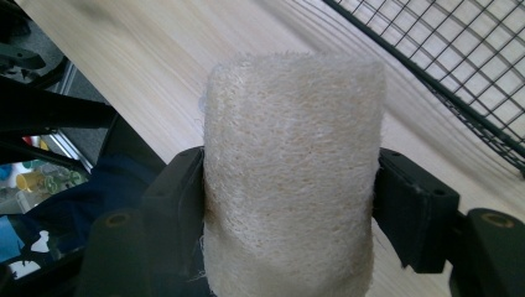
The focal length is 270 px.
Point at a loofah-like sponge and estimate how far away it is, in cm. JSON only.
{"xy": [294, 103], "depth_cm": 6.8}
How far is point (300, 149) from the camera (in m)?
0.071
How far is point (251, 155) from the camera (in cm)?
7.3
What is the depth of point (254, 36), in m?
0.232
